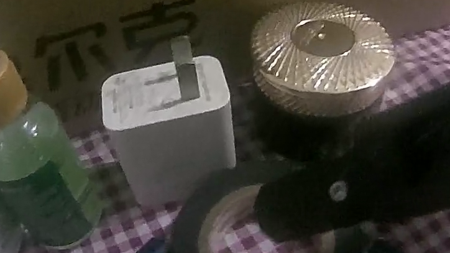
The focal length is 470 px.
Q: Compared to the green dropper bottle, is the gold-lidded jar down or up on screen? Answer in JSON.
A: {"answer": "up"}
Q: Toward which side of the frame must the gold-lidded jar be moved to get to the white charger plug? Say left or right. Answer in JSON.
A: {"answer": "left"}
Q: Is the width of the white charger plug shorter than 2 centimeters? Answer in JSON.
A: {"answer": false}
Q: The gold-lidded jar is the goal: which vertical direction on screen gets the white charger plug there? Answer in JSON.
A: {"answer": "up"}
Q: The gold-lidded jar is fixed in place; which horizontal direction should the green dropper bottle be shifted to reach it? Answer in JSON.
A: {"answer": "right"}
